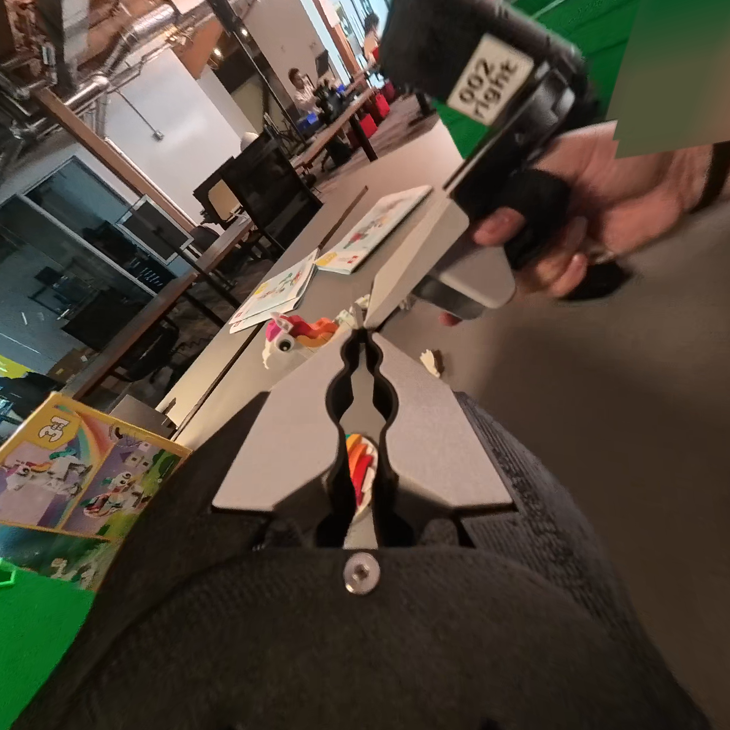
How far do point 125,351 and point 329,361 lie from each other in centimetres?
227.7

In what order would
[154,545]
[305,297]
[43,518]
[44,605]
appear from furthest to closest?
1. [305,297]
2. [43,518]
3. [44,605]
4. [154,545]

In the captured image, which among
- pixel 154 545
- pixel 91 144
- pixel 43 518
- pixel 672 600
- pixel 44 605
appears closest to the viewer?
pixel 154 545

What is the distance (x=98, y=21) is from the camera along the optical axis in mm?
3735

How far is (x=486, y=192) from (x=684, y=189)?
112mm

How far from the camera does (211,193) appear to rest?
2260mm

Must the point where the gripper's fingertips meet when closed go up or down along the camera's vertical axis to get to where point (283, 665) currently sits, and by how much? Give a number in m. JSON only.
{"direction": "down", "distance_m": 0.055}

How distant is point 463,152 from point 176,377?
300.2cm

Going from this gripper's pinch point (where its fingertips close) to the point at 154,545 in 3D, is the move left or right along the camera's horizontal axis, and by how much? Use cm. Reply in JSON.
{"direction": "left", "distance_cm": 3.9}

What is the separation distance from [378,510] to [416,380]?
12.1 centimetres

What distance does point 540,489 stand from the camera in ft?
0.22

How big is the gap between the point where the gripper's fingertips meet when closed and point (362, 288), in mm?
236

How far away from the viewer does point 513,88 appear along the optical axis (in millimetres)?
171

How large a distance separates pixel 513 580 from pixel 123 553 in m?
0.07

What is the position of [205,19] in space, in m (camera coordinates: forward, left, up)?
(4.844, 2.516, 5.457)

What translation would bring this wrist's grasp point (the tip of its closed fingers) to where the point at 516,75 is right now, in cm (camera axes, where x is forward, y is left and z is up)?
(1.3, -8.1, 14.1)

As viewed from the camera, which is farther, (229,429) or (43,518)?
(43,518)

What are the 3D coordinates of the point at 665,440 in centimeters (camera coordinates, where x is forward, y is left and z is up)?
(13.3, -13.0, -3.3)

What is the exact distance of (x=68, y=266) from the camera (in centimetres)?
469.6

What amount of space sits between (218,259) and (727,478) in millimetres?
2360

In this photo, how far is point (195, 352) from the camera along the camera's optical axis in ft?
9.73

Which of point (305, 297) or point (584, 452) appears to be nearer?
point (584, 452)

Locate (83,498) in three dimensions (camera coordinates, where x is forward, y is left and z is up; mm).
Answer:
(296, 272, -129)

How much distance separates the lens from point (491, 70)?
166 millimetres

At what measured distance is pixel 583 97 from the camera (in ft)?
0.55

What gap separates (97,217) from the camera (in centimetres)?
483.9

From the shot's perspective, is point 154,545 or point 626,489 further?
point 626,489
